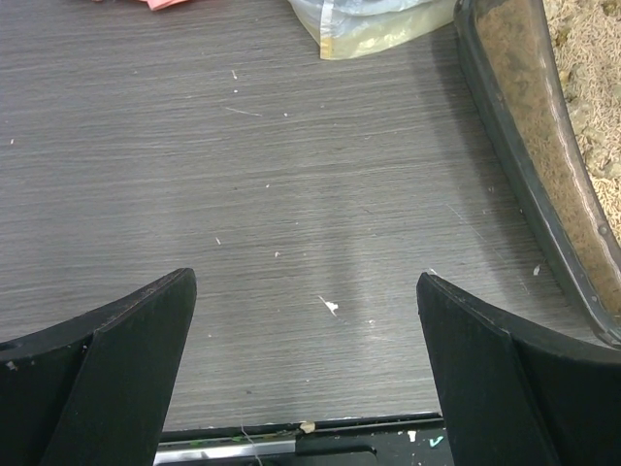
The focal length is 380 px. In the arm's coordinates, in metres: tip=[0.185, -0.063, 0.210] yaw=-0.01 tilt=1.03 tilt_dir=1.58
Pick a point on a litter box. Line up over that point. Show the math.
Litter box: pixel (506, 44)
Going straight down, the gripper lands at: (313, 284)
Error right in the picture ~ 0.145 m
Error up in the picture ~ 0.181 m
Picture right, in the arm's axes = (cos(yaw), sin(yaw)) = (cos(-0.01), sin(-0.01)) = (1.000, -0.010)
Picture up, in the arm's axes = (-sin(yaw), cos(yaw)) = (0.010, 1.000)
Move = error right * picture right + error up * picture up = 0.145 * (1.000, -0.010) + 0.181 * (0.010, 1.000) = (0.147, 0.180) m
Goal = tip + move = (0.185, -0.063) + (0.147, 0.180) = (0.332, 0.117) m
Distance to move = sqrt(0.147**2 + 0.180**2) = 0.232 m
Lined up already (within 0.02 m)? 0.232 >= 0.02, so no
